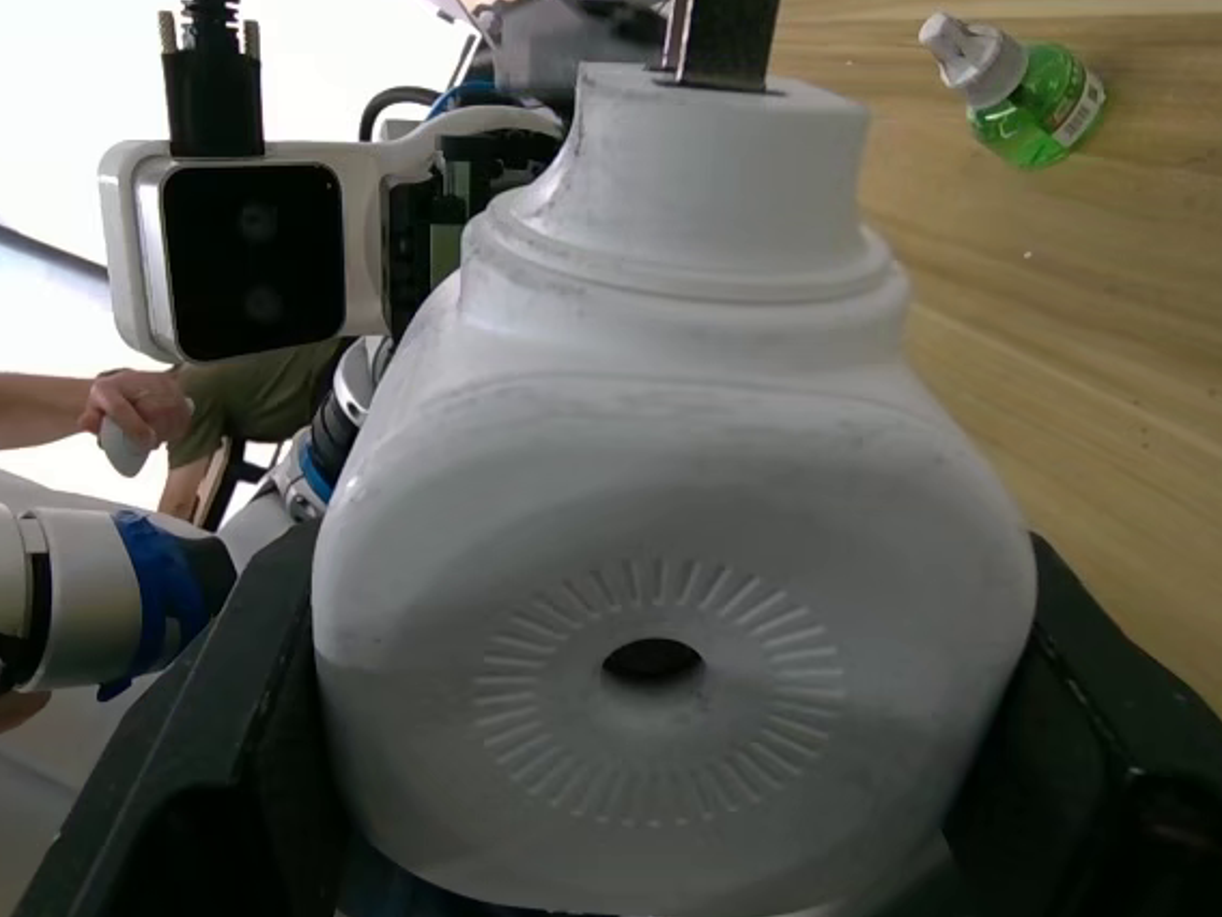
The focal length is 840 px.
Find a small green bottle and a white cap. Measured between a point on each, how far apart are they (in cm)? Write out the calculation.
Small green bottle: at (1033, 97), depth ≈ 34.4 cm
White cap: at (979, 57), depth ≈ 33.9 cm
Difference in the image plane ≈ 2.9 cm
Depth difference = 34.4 - 33.9 = 0.5 cm
Total distance = √(difference in the image plane² + depth difference²) = √(2.9² + 0.5²) = 2.9 cm
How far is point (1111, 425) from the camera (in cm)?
29.6
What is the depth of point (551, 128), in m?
0.217
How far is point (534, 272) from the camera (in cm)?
6.4
